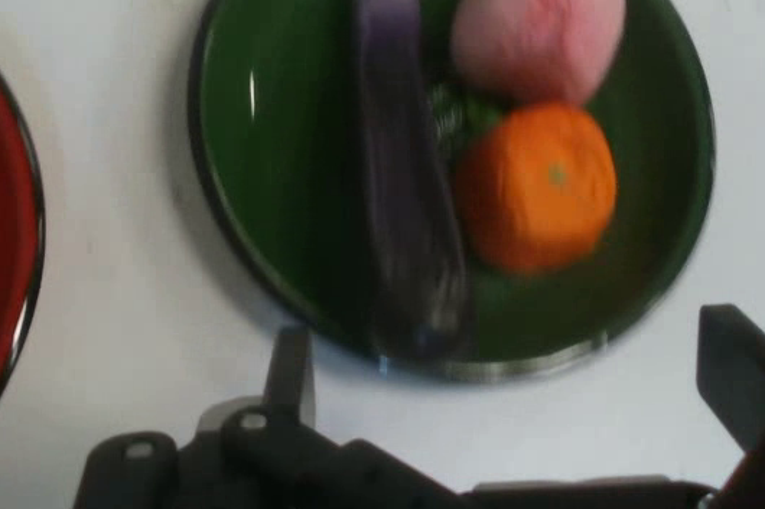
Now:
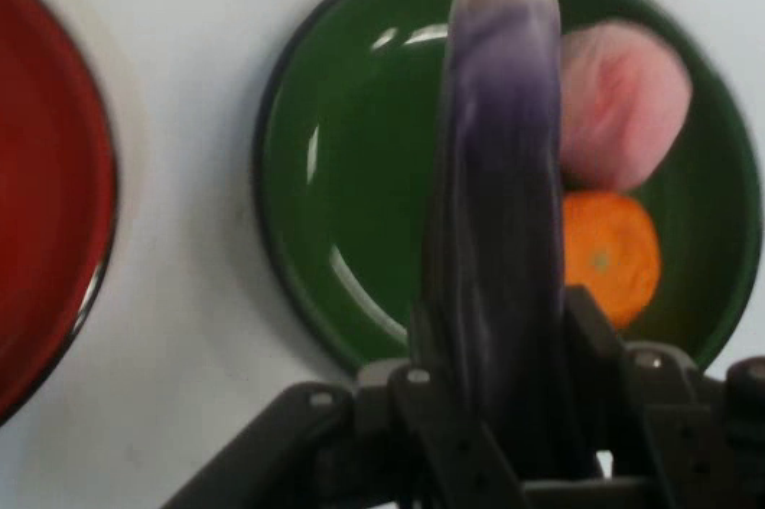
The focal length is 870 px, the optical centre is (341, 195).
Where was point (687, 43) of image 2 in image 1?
out of view
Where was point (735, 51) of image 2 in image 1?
out of view
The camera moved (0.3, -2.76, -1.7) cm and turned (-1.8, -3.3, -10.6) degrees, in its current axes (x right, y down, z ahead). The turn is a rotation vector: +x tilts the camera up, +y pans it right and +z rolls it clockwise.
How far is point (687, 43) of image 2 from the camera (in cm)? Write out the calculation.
Same point in image 1: out of view, so can't triangulate
Depth ≈ 39.7 cm
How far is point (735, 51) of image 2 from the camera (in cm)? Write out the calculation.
Same point in image 1: out of view, so can't triangulate
Depth ≈ 44.0 cm
